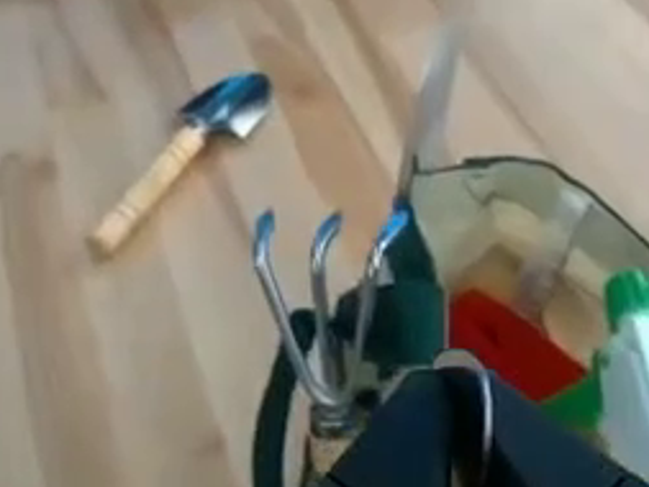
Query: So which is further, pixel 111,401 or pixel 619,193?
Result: Pixel 619,193 is further.
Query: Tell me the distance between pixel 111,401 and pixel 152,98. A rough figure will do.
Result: It comes to 9 in.
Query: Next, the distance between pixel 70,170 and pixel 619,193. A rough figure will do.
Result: Estimated: 13 in.
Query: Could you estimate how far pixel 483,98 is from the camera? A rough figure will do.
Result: 21 in from the camera.
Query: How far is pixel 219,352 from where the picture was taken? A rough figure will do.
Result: Close to 16 in.
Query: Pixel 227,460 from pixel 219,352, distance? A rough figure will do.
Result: approx 2 in
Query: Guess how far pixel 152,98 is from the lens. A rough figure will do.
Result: Its depth is about 21 in.
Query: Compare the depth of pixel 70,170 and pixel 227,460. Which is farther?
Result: Pixel 70,170 sits farther back.
